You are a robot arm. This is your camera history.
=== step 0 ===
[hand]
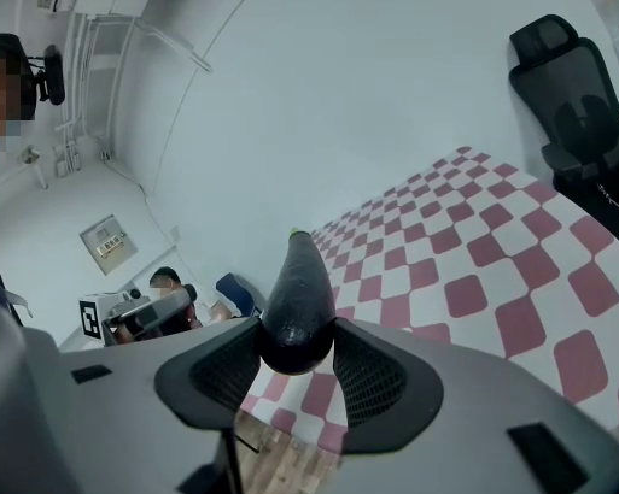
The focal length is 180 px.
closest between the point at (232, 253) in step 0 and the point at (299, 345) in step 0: the point at (299, 345) in step 0
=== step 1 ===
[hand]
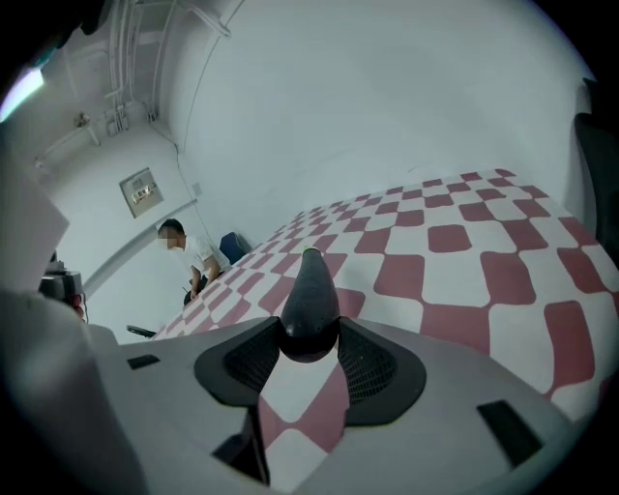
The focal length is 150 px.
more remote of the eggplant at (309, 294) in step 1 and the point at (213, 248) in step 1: the point at (213, 248) in step 1
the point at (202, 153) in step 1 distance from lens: 97.2 centimetres
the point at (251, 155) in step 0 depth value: 90.6 centimetres
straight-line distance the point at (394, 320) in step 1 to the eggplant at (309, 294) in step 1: 11.4 centimetres
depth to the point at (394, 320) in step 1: 14.5 centimetres
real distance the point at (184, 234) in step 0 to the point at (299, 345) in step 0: 195.1 centimetres
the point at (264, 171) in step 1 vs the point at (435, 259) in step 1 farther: the point at (264, 171) in step 1
